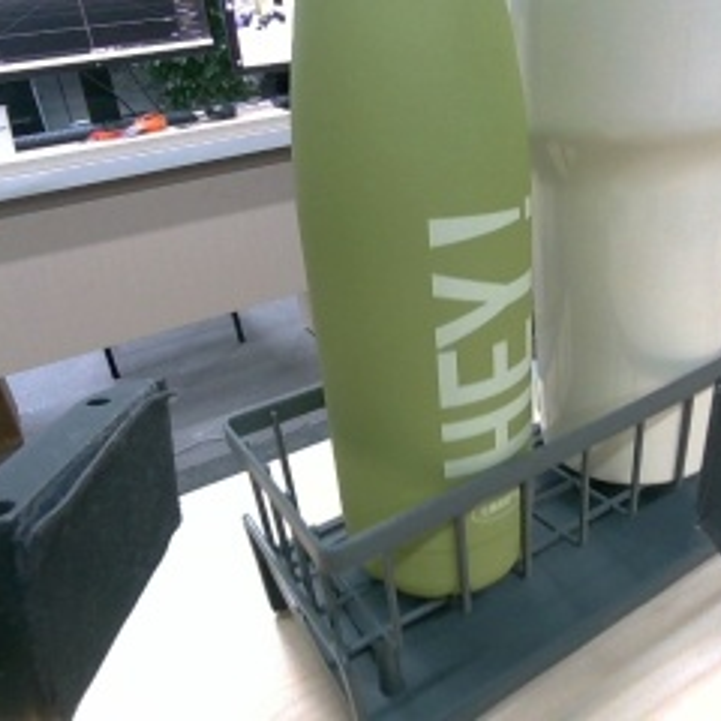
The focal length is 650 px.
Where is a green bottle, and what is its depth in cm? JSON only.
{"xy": [422, 283], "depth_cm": 17.3}
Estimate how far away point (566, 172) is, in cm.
22.4
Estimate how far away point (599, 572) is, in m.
0.267
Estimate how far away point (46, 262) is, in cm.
134.5
